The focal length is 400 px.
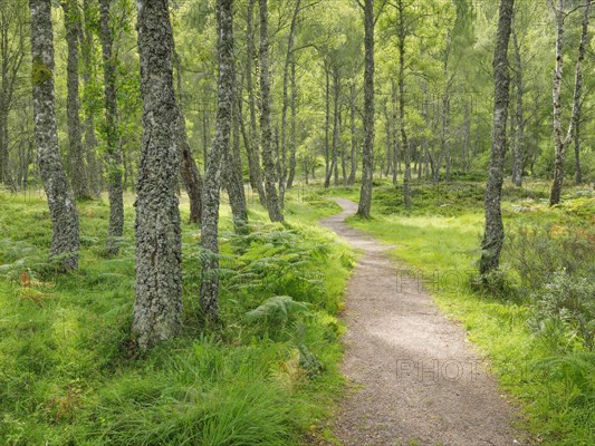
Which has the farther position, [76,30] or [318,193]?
[318,193]

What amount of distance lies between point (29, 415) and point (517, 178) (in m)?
34.3

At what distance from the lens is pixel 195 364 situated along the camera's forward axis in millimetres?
4648

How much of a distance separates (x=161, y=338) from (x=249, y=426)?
186 cm

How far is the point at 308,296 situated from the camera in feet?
26.0

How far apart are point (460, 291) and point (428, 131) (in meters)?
21.9

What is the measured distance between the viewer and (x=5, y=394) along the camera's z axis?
13.0ft

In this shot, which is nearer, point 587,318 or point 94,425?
point 94,425

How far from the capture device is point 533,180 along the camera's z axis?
4089cm

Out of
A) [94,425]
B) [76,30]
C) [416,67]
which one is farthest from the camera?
[416,67]

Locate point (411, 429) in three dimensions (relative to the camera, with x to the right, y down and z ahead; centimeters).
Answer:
(124, 226, 437)

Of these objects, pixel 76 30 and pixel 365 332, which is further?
pixel 76 30

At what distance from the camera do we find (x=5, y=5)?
19.5 metres

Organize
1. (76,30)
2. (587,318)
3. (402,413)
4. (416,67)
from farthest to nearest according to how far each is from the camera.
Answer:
(416,67), (76,30), (587,318), (402,413)

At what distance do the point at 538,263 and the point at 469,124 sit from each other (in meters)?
46.4

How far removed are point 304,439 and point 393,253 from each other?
9.59 m

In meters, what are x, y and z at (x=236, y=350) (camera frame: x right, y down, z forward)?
(-0.79, 1.63, 5.02)

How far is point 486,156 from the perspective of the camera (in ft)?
169

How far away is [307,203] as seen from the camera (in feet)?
94.2

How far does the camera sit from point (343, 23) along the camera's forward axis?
3154 cm

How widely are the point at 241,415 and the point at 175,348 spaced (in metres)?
1.55

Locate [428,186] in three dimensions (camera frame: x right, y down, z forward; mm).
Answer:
(11990, -3334, 36901)

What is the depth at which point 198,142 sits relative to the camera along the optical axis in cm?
5125
